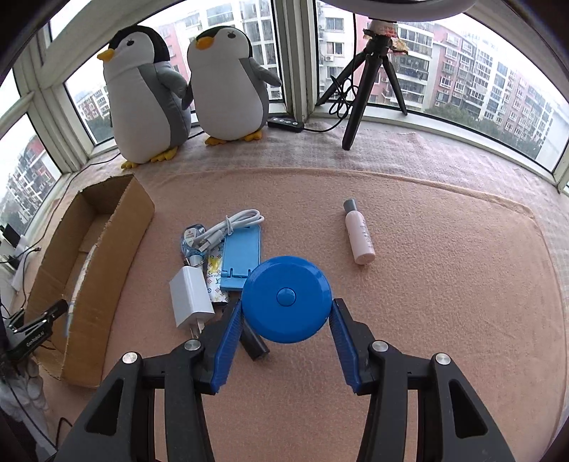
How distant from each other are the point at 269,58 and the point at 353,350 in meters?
0.459

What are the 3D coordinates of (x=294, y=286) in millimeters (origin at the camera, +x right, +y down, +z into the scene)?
(5, 21, 111)

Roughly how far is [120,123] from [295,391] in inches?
19.21

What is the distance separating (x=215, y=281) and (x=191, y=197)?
143mm

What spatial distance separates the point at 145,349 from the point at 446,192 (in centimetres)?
41.8

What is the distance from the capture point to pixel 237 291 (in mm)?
196

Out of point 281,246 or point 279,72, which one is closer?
point 281,246

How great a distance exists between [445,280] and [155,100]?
0.493 meters

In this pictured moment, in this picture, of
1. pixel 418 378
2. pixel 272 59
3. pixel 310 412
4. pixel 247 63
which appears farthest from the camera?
pixel 272 59

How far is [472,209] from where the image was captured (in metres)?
0.226

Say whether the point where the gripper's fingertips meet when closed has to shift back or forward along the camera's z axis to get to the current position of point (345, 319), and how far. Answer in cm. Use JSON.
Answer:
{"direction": "back", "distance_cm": 3.3}

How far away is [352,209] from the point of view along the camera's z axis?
8.69 inches

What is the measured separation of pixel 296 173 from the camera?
27.9 centimetres

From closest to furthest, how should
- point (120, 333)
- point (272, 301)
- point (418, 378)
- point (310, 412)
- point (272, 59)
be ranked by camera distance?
point (418, 378), point (272, 301), point (310, 412), point (120, 333), point (272, 59)

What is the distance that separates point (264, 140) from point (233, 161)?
0.071m

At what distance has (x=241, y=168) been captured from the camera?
29.1 centimetres

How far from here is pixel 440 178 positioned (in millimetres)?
265

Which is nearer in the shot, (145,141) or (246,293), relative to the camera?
(246,293)

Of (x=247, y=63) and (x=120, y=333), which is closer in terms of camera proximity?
(x=120, y=333)

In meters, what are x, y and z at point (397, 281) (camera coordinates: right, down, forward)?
(0.107, 0.033, 0.189)

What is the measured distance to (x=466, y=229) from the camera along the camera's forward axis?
211 millimetres

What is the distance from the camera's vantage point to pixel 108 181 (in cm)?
22.9

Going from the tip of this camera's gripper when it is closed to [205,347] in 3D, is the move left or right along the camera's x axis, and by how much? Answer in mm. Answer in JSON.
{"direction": "left", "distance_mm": 33}

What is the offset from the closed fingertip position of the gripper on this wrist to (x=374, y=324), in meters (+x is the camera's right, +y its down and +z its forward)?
(0.075, 0.031, 0.041)

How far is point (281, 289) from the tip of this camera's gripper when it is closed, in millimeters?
25

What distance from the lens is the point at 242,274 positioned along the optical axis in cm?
19.8

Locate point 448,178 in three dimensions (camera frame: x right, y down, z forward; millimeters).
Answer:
(258, -107, 264)
